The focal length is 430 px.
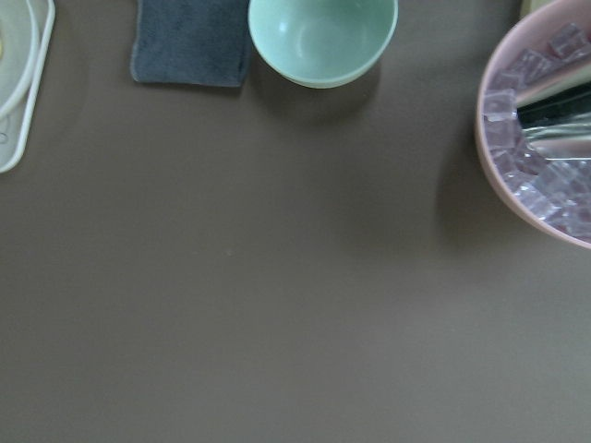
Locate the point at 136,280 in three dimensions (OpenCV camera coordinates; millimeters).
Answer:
(-164, 61, 435)

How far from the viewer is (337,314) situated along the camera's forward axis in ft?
1.34

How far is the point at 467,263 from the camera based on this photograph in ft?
1.30

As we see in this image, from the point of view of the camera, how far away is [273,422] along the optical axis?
405 mm

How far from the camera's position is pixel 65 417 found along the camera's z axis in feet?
1.41

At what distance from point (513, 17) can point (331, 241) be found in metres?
0.28

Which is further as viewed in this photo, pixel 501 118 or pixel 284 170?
pixel 284 170

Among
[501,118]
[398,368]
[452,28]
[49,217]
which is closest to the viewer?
[501,118]

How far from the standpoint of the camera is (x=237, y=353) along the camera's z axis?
415 millimetres

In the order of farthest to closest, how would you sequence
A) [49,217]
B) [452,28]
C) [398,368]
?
[49,217] → [452,28] → [398,368]

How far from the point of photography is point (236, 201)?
43.1cm

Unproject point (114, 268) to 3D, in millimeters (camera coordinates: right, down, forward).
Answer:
(-188, 49, 440)

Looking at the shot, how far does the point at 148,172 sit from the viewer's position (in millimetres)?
445

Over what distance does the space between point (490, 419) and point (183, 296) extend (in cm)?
30.8

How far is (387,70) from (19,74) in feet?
1.28

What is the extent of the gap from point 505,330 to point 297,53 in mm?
330

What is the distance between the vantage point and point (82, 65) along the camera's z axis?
1.533 feet

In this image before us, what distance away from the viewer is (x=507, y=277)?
391mm

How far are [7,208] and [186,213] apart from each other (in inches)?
8.01

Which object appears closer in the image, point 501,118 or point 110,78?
point 501,118

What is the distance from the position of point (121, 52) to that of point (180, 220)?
0.20m

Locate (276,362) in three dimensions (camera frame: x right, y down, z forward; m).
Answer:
(-0.019, 0.136, 0.410)

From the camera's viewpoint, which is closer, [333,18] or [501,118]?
[501,118]
